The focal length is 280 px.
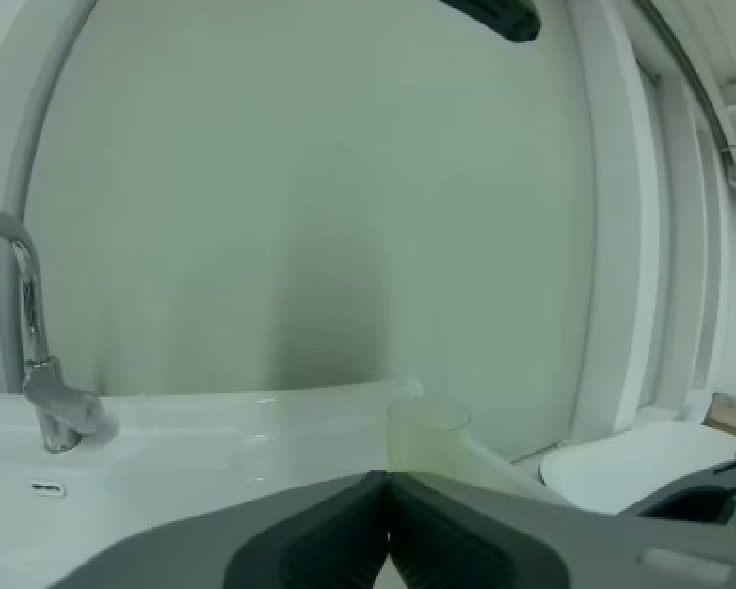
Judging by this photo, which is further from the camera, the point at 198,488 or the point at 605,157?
the point at 605,157

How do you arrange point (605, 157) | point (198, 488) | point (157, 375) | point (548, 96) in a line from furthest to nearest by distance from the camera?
point (605, 157), point (548, 96), point (157, 375), point (198, 488)

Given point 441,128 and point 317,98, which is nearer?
point 317,98

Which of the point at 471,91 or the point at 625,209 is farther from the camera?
the point at 625,209

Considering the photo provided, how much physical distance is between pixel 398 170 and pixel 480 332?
0.430 m

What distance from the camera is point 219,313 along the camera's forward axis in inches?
18.76

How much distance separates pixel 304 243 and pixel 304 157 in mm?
167

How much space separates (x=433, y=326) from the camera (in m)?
0.628

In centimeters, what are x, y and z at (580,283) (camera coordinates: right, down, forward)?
(73.1, -5.9, 84.1)

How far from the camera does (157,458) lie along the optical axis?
10.41 inches

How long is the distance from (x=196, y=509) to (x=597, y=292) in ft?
4.044

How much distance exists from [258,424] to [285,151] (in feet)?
1.543

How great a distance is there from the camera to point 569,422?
872 millimetres

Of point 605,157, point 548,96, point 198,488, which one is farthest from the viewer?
point 605,157

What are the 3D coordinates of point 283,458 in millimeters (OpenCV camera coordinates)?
(-108, 200, 309)

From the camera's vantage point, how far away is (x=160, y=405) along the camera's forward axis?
319mm

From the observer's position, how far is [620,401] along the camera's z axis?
72.8 cm

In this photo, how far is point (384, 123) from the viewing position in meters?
0.575

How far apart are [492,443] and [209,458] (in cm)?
74.2

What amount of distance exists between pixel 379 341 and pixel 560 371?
689 mm

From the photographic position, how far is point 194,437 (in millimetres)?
301

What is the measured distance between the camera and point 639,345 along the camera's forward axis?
748 millimetres

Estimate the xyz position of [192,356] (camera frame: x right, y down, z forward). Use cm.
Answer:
(-31.4, 10.3, 45.9)
